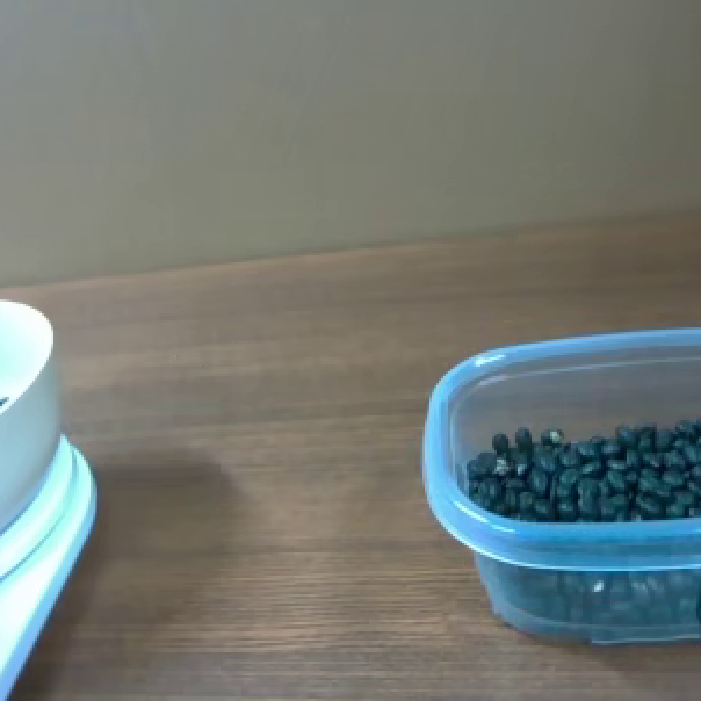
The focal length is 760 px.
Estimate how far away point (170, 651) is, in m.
0.310
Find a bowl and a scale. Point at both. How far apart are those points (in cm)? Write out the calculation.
Bowl: at (593, 583), depth: about 25.7 cm
Scale: at (40, 541), depth: about 33.9 cm
Gap across the image: about 22.5 cm
Depth gap = 33.9 - 25.7 = 8.2 cm
Straight-line distance = sqrt(gap across the image^2 + depth gap^2) = sqrt(22.5^2 + 8.2^2) = 23.9 cm
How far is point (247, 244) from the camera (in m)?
0.647
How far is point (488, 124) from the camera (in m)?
0.584
